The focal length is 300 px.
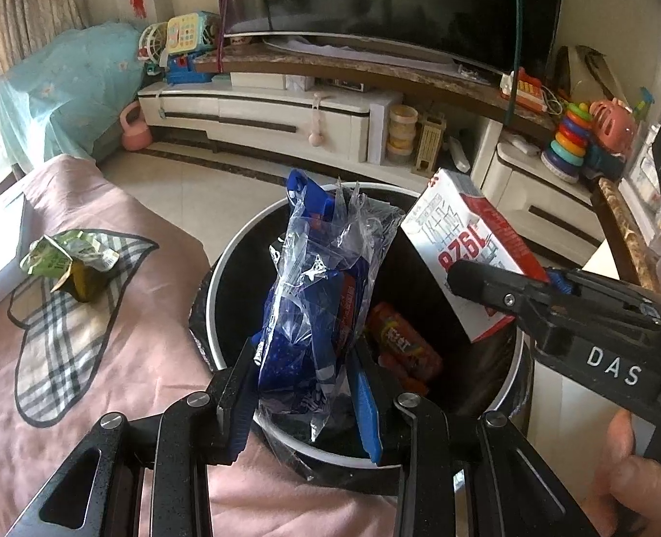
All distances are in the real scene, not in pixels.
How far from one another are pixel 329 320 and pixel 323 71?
0.914 meters

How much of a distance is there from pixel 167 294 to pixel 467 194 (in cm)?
20.4

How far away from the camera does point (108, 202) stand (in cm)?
26.3

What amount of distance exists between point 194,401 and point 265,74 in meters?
1.089

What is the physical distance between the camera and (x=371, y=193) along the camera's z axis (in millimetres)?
232

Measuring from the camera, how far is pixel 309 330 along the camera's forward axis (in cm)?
9.5

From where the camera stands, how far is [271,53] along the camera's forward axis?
850 mm

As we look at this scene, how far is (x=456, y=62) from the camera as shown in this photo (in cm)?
77.5

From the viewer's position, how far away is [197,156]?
1185mm

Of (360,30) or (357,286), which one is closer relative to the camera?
(357,286)

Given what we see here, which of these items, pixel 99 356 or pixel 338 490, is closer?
pixel 338 490

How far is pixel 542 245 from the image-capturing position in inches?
32.50

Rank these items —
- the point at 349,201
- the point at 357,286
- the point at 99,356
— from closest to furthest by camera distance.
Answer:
the point at 357,286 → the point at 349,201 → the point at 99,356

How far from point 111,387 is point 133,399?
0.071 ft

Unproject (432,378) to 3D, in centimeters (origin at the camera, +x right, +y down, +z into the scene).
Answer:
(9.7, 10.1, 25.3)

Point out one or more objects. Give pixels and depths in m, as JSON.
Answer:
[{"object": "red snack packet", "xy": [405, 344], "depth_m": 0.268}, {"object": "white TV cabinet", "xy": [268, 119], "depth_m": 0.959}, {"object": "round black trash bin", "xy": [239, 251], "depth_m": 0.196}, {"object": "crushed green carton", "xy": [69, 261], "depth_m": 0.167}]

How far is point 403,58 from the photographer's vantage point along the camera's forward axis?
0.763 meters

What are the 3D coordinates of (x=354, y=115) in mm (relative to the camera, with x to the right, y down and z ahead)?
(81, -473, 840)
